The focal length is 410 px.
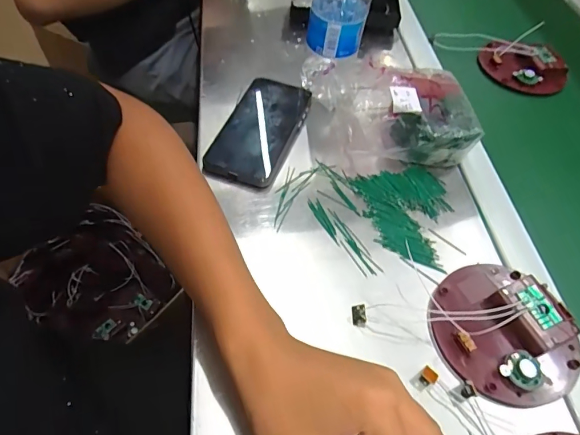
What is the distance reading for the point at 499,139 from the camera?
1.946ft

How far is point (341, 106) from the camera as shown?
52.0cm

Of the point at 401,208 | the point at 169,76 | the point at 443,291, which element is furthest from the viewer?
the point at 169,76

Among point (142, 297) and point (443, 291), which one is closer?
point (443, 291)

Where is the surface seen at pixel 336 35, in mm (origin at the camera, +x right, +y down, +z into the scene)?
(50, -198, 449)

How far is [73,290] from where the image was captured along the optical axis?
82.5 centimetres

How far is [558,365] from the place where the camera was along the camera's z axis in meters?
0.34

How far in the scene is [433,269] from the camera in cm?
39.6

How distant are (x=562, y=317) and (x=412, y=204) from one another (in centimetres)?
16.2

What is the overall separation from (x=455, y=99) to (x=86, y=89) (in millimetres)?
374

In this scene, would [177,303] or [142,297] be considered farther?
[142,297]

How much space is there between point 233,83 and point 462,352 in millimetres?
401

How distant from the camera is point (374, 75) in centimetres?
48.7

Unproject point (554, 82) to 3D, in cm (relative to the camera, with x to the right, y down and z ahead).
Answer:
(36.1, -18.5, 57.3)

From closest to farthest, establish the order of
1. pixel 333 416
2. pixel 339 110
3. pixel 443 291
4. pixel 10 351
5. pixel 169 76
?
pixel 333 416 < pixel 10 351 < pixel 443 291 < pixel 339 110 < pixel 169 76

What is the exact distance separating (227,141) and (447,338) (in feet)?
0.98

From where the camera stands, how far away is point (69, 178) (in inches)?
11.59

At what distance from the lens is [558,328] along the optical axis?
34.9 centimetres

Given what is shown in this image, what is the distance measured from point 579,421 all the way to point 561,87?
444mm

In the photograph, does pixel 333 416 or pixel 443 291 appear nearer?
pixel 333 416

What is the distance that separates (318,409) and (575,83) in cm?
58.1

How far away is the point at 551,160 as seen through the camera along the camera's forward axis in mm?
569

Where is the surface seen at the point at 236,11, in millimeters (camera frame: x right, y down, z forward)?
(-95, -358, 712)
